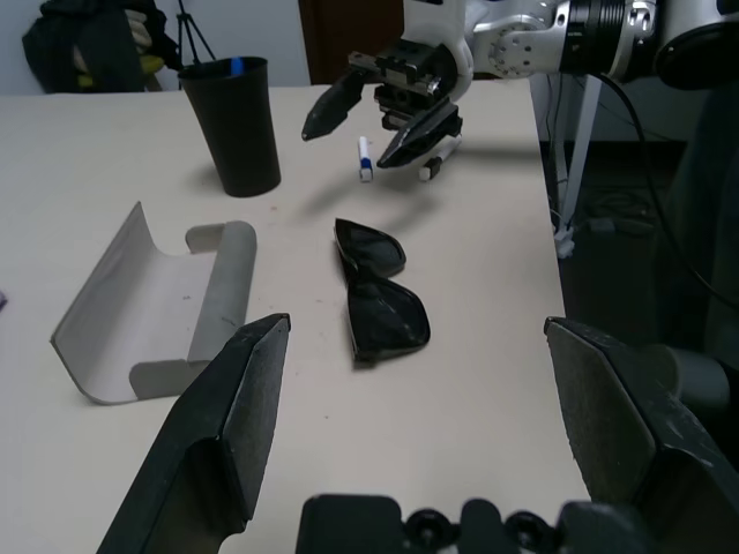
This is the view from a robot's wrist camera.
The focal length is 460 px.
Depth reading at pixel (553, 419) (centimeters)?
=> Approx. 21.8 centimetres.
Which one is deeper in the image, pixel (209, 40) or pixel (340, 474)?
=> Pixel (209, 40).
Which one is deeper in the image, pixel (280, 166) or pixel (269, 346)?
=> Pixel (280, 166).
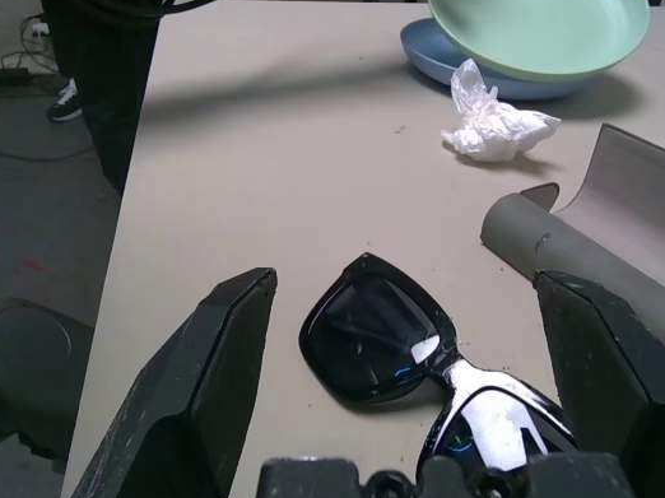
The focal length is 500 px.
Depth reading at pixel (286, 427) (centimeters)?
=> Approx. 17.2 centimetres.
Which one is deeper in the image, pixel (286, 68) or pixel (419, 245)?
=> Pixel (286, 68).
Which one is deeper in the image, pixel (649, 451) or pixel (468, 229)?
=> Pixel (468, 229).
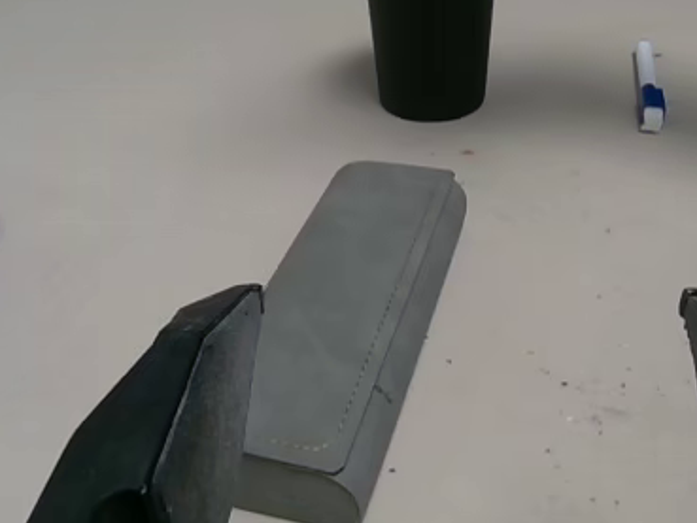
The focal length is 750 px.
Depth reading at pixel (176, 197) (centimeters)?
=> Approx. 35.1 centimetres.
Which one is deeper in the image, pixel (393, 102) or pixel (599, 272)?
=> Pixel (393, 102).
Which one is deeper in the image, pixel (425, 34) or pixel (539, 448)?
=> Pixel (425, 34).
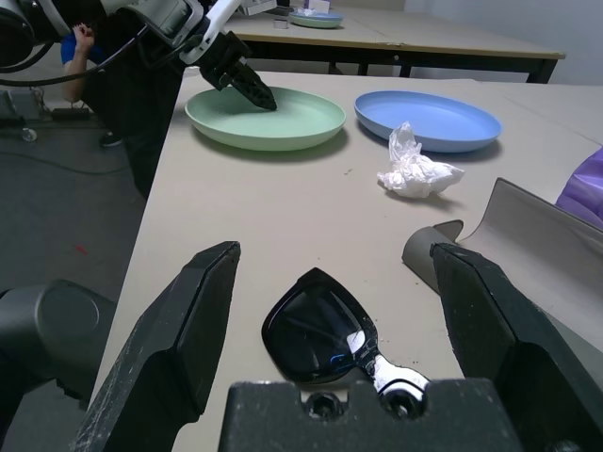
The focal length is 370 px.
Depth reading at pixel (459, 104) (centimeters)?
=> Approx. 52.6 centimetres.
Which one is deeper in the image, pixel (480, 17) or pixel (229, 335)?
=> Pixel (480, 17).
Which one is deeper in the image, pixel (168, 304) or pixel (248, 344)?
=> Pixel (248, 344).
